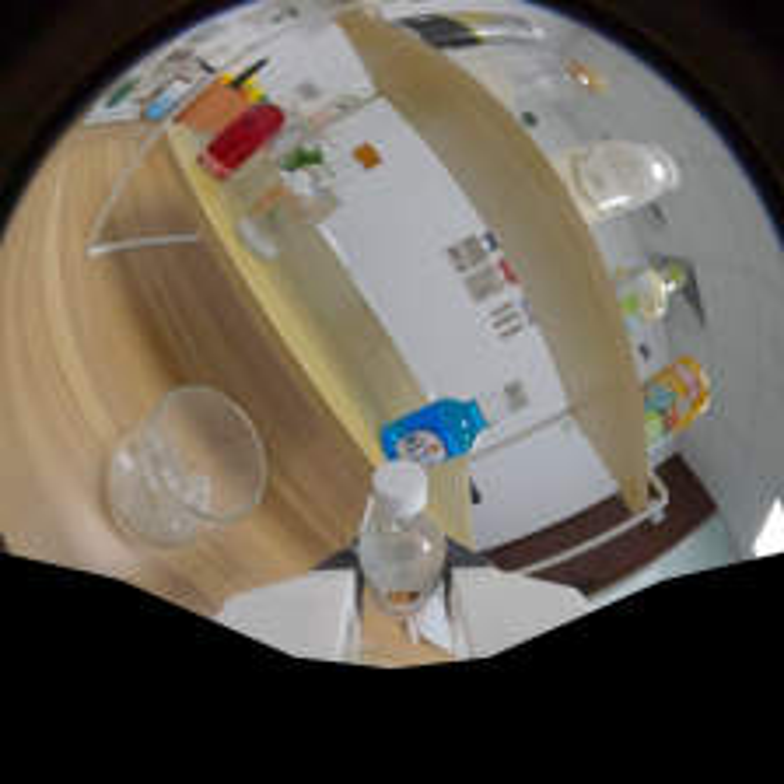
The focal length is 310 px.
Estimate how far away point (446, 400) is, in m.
0.196
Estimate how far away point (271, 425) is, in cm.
33.9
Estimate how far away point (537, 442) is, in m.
2.200
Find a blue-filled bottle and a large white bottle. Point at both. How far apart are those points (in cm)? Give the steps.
Blue-filled bottle: pixel (446, 428), depth: about 18.6 cm
Large white bottle: pixel (400, 551), depth: about 9.1 cm
Difference across the image: about 4.3 cm
Depth difference = 18.6 - 9.1 = 9.5 cm
Total distance = sqrt(difference across the image^2 + depth difference^2) = sqrt(4.3^2 + 9.5^2) = 10.4 cm
